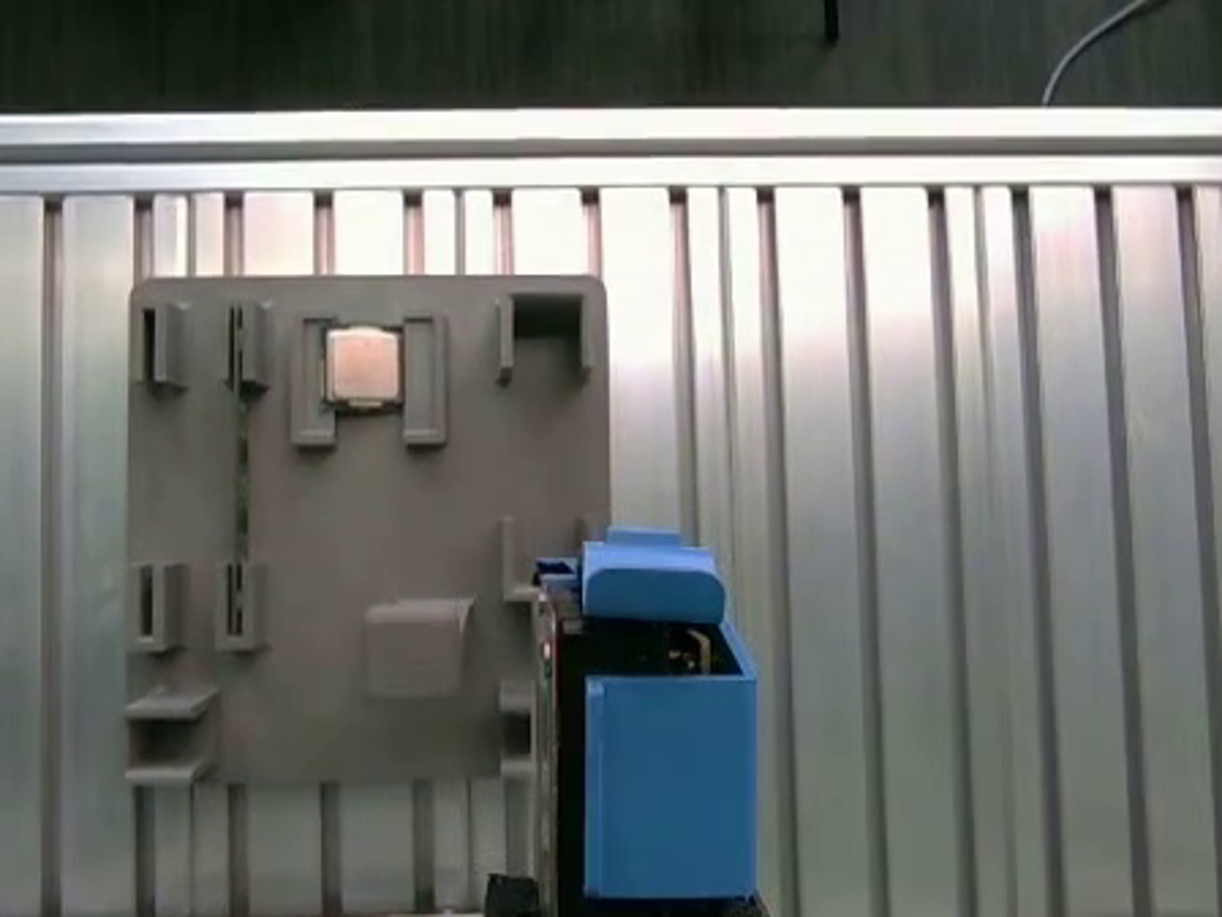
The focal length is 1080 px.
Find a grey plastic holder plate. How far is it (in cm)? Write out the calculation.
Pixel: (363, 450)
Edge pixels: (368, 278), (368, 779)
Span in pixels = 779 − 278 = 501 px
Real span ≈ 21.4 cm
Distance from the camera = focal length × real span ÷ span in pixels = 1080 × 21.4 ÷ 501 = 46.1 cm
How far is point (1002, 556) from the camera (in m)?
0.480
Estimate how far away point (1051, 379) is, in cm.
48.7
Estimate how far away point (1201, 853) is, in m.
0.475
